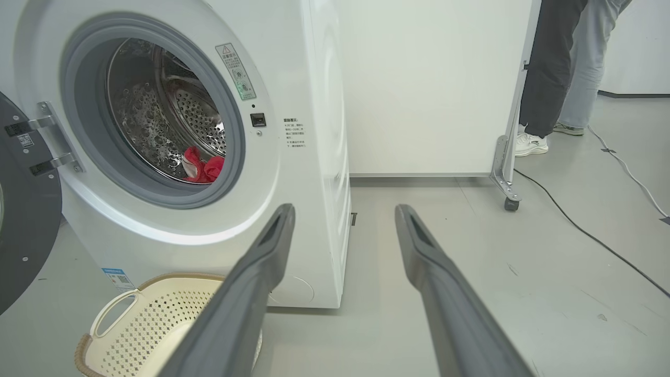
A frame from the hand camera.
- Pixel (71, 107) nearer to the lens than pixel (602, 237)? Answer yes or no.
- Yes
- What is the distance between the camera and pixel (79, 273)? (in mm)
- I'd say 782 millimetres.
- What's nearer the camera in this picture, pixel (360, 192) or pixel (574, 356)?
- pixel (574, 356)
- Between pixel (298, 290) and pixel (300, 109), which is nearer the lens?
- Pixel (300, 109) is closer.
